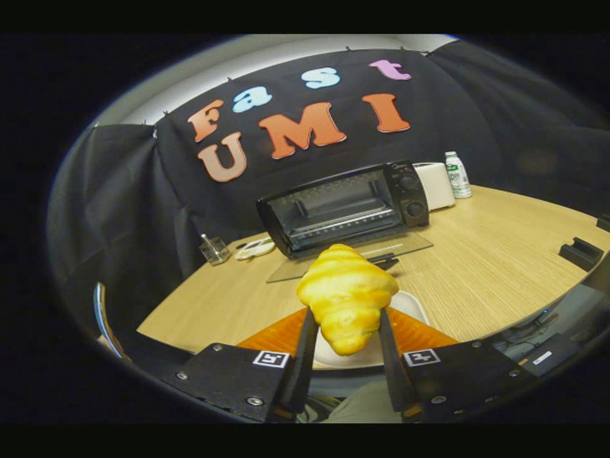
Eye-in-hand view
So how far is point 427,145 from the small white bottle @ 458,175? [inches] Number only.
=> 15.6
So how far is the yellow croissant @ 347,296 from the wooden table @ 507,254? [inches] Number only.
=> 10.9
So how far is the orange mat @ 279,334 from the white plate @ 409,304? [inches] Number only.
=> 7.3
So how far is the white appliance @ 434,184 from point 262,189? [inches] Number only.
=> 31.1
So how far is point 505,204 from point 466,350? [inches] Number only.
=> 21.6
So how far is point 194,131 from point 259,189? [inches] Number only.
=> 24.7
